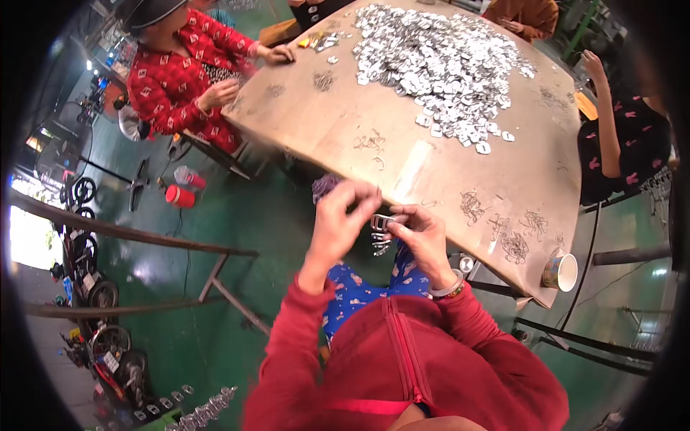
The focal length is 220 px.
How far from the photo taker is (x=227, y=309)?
1.19 meters

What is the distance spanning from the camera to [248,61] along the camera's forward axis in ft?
2.54

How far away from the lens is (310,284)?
30.2cm

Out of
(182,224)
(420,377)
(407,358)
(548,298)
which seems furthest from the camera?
(182,224)

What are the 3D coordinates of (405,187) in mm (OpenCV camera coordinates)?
(127, -73, 489)

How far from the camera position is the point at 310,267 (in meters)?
0.30

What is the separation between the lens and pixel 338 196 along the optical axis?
278mm

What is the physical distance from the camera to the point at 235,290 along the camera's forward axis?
128.0 centimetres

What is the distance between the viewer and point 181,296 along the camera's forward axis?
1.30m

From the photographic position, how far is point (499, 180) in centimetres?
46.6

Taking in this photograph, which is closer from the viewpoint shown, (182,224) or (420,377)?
(420,377)

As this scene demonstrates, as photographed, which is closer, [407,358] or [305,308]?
[407,358]

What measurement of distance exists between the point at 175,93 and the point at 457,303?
0.96 m

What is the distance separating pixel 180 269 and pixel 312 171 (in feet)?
4.25

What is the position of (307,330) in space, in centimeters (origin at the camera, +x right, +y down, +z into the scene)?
(-6.9, 18.3, 32.9)

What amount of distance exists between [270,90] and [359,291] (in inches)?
26.87

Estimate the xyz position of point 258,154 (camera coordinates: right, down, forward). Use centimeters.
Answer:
(-65.4, -46.4, 143.5)

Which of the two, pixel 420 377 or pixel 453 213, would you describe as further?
pixel 453 213

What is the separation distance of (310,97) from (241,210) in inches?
42.57

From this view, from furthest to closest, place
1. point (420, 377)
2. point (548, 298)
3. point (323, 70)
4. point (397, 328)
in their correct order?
point (323, 70) → point (548, 298) → point (397, 328) → point (420, 377)

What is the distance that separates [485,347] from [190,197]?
1880mm

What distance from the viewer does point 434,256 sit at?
300 millimetres

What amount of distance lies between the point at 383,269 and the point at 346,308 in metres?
0.57
